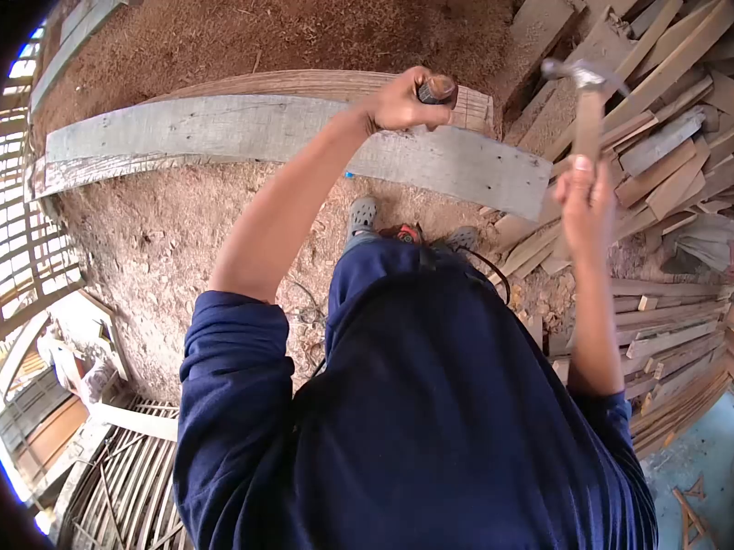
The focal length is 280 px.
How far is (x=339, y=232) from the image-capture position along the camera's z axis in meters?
1.36

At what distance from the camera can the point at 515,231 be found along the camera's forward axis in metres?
1.26

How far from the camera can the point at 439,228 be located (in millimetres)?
1332

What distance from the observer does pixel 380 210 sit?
1291mm

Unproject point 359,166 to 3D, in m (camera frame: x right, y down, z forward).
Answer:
(-0.014, -0.167, 0.415)

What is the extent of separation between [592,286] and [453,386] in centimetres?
21.1

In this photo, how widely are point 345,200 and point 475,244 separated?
0.66m

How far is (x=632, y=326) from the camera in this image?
1.43 metres

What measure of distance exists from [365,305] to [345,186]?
0.96m

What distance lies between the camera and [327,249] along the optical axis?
1.40 m

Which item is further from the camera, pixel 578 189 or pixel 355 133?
pixel 355 133

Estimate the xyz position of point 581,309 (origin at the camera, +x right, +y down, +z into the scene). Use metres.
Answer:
(0.263, 0.044, 0.273)

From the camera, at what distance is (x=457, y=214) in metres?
1.29

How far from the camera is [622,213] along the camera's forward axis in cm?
88.3

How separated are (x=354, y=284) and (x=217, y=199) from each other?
3.972ft

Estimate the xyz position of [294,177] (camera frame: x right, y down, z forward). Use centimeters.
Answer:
(-8.0, -10.3, 28.4)

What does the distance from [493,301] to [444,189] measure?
0.19 meters

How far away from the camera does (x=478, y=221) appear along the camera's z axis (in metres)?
1.29

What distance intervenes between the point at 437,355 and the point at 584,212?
213mm
